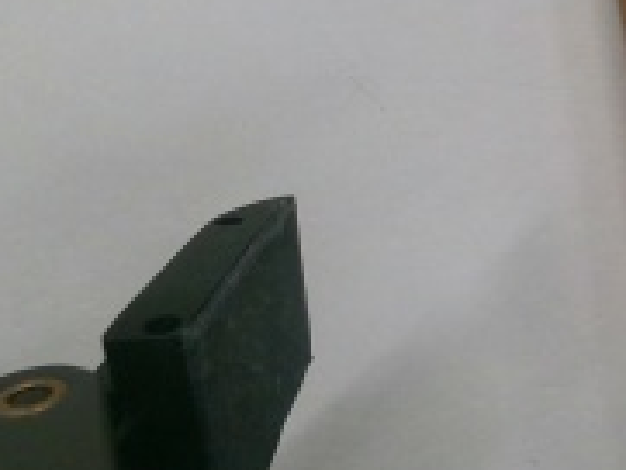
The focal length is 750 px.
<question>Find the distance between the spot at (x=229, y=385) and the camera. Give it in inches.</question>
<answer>3.2 inches</answer>
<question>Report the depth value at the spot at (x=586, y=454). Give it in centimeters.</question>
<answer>12.8 centimeters</answer>
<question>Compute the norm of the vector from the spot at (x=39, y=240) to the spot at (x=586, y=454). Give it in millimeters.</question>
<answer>109 millimeters</answer>
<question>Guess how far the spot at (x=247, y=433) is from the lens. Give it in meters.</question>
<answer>0.085 meters</answer>
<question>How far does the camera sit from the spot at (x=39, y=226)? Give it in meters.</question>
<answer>0.157 meters</answer>
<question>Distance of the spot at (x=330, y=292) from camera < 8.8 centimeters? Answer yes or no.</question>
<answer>no</answer>
